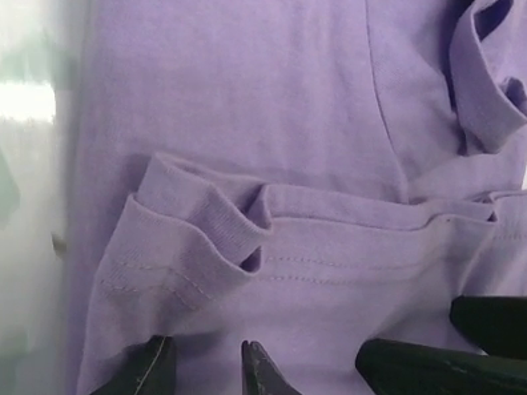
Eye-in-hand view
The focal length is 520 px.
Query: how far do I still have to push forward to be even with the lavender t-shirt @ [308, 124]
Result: 64 mm
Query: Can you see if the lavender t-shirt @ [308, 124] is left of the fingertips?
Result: no
